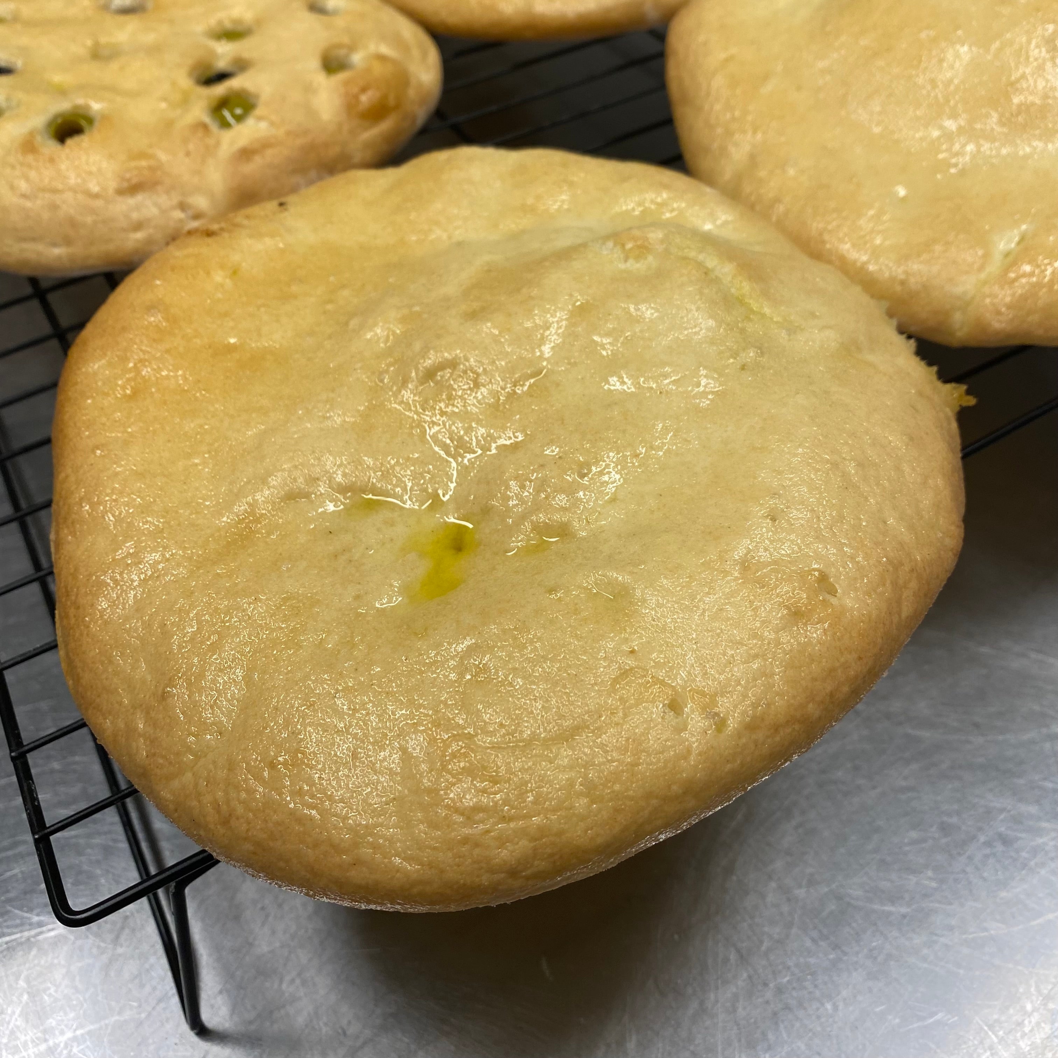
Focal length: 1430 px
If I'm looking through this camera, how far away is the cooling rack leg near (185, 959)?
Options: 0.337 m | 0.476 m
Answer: 0.337 m
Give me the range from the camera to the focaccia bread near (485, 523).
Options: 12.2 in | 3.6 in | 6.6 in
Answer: 12.2 in
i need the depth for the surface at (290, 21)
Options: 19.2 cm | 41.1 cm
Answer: 41.1 cm
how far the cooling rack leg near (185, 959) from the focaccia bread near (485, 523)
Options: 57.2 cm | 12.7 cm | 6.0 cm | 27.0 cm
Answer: 12.7 cm
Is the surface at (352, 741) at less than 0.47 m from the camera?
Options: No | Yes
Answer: Yes
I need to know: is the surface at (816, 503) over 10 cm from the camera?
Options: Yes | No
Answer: Yes
